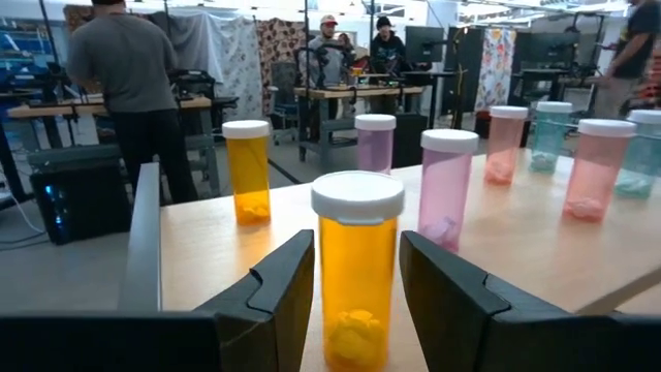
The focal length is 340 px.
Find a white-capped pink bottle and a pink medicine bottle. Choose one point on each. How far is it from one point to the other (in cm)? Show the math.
White-capped pink bottle: pixel (375, 125), depth ≈ 21.5 cm
Pink medicine bottle: pixel (508, 117), depth ≈ 26.4 cm
Offset in the image plane ≈ 11.3 cm
Depth offset = 26.4 - 21.5 = 4.9 cm
Distance = sqrt(offset in the image plane^2 + depth offset^2) = sqrt(11.3^2 + 4.9^2) = 12.3 cm
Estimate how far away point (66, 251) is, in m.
2.088
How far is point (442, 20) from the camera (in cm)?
456.9
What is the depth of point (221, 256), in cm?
17.7
